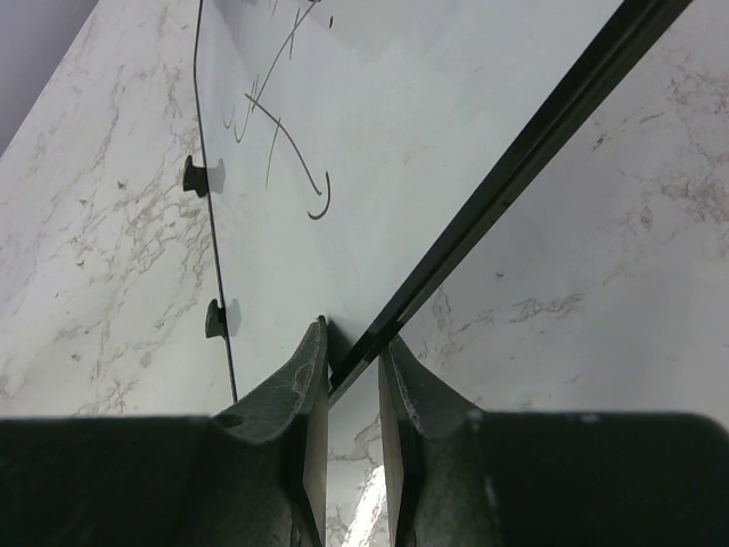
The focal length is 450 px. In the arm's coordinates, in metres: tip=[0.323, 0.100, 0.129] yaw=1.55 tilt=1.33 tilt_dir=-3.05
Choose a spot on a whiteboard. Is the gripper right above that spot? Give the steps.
Whiteboard: pixel (355, 119)
Where the gripper would land: (356, 336)
Error right in the image ≈ 0.019 m
Error up in the image ≈ 0.053 m
Image right, in the arm's axes = (cos(yaw), sin(yaw)) = (cos(1.55), sin(1.55)) = (0.021, 1.000)
Image up, in the arm's axes = (-sin(yaw), cos(yaw)) = (-1.000, 0.021)
Move = error right · image right + error up · image up = 0.019 · (0.021, 1.000) + 0.053 · (-1.000, 0.021) = (-0.053, 0.020) m
Goal = tip + move = (0.323, 0.100) + (-0.053, 0.020) = (0.270, 0.120) m
Distance to move = √((-0.053)² + 0.020²) = 0.057 m
Lined up (within 0.02 m)? 0.057 ≥ 0.02, so no
